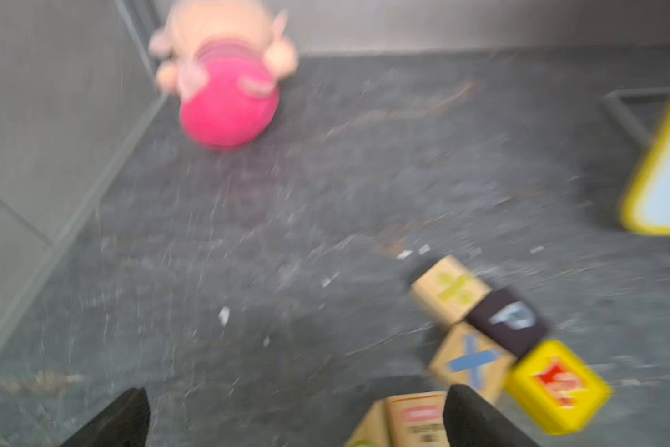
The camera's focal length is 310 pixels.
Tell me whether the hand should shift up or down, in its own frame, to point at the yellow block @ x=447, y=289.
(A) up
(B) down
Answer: B
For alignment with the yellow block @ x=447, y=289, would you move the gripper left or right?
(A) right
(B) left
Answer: A
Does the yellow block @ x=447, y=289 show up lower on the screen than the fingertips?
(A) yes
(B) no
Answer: B
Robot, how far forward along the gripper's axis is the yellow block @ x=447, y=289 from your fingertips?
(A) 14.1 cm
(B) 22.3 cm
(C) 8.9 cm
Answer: C
